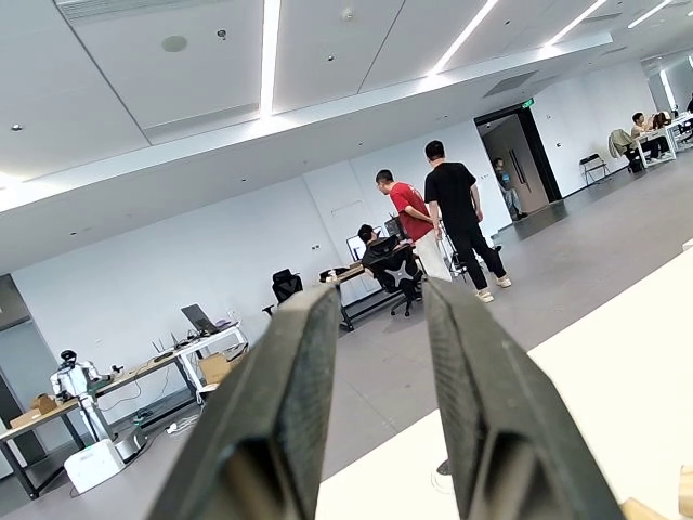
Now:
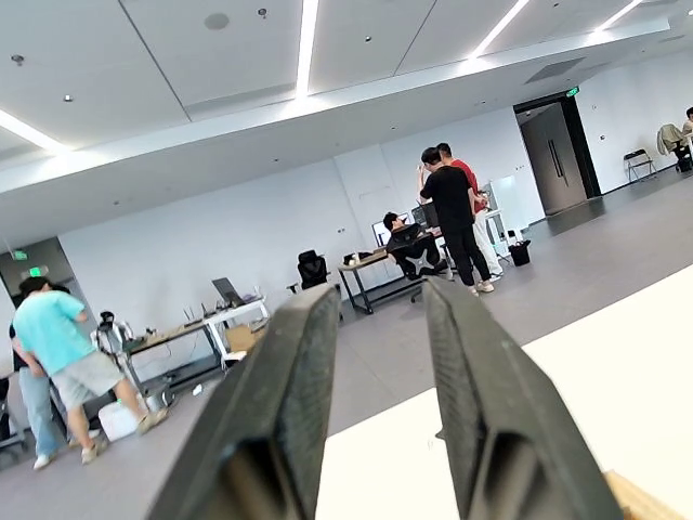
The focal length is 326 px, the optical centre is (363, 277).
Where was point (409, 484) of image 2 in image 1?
out of view
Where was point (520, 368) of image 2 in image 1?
on the gripper
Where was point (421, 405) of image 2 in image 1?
[420, 435]
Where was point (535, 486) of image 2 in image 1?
on the gripper
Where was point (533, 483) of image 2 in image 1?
on the gripper
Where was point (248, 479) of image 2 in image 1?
on the gripper
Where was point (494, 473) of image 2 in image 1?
on the gripper
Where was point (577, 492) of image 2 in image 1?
on the gripper
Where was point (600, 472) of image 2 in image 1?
on the gripper
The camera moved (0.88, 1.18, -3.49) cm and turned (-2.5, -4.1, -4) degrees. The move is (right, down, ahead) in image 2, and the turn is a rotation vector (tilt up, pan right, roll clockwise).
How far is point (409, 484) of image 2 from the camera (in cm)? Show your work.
In image 1: out of view, so can't triangulate
Estimated depth ≈ 33.5 cm
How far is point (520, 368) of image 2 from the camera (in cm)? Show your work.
In image 1: it moves with the camera, so can't triangulate
Estimated depth ≈ 5.9 cm
